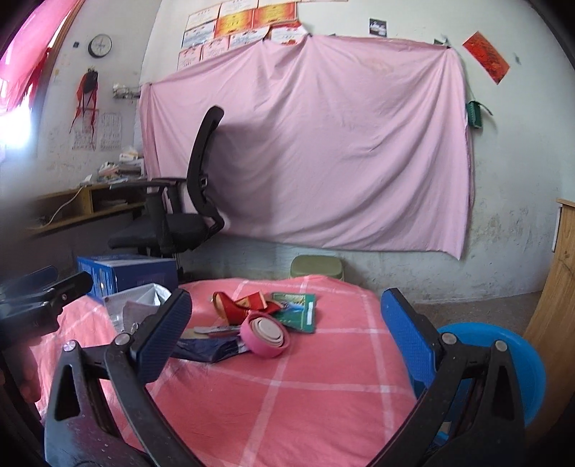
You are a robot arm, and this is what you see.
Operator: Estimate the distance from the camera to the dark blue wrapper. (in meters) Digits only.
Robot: 0.195
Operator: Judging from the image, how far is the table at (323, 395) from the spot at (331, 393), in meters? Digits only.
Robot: 0.008
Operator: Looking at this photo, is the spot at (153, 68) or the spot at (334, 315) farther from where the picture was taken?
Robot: spot at (153, 68)
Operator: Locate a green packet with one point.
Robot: (297, 311)
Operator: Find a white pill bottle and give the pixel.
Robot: not in view
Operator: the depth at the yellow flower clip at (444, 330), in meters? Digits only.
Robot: not in the image
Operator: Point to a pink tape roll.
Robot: (266, 332)
